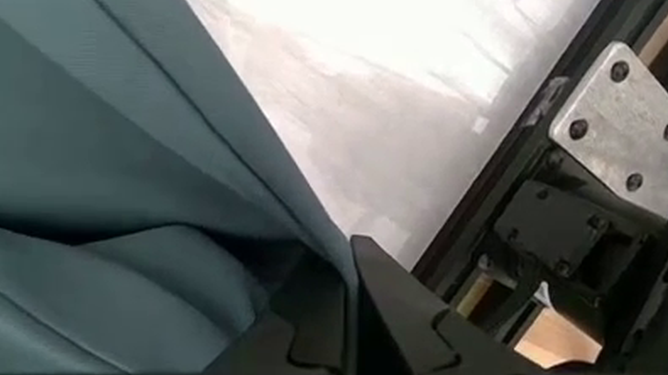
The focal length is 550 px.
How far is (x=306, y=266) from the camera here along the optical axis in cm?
8.9

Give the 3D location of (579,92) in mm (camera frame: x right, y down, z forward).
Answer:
(106, -42, 246)

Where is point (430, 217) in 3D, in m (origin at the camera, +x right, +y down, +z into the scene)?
(0.046, 0.014, 0.269)

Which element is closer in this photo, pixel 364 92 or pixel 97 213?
pixel 97 213

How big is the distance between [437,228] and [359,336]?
19.3 cm

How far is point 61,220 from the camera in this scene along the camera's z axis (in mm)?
161

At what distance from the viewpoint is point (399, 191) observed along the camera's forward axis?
255 millimetres

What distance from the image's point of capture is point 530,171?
0.816ft

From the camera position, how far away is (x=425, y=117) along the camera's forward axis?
0.24m

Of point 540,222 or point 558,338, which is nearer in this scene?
point 540,222

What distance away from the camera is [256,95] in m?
0.21

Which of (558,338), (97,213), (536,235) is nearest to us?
(97,213)

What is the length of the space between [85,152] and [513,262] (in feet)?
0.58

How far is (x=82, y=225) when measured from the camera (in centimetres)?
16.2

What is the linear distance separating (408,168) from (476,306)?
0.08 m

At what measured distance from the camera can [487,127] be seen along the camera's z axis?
0.26 metres

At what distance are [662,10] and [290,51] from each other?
174 millimetres
